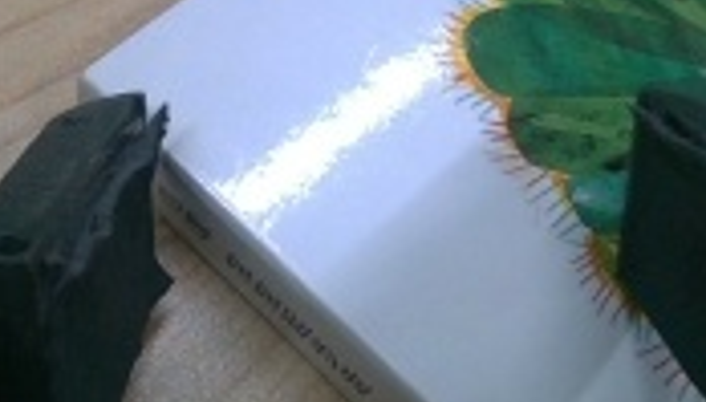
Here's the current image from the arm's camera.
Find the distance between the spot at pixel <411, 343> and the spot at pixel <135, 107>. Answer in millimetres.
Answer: 36
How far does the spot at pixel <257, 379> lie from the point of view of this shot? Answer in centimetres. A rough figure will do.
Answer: 11
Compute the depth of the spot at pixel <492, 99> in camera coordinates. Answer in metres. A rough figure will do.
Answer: 0.10
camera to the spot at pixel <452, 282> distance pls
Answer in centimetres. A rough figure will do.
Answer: 9
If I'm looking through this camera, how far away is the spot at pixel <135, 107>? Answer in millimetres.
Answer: 88
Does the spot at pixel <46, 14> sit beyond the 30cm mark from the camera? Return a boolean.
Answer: false
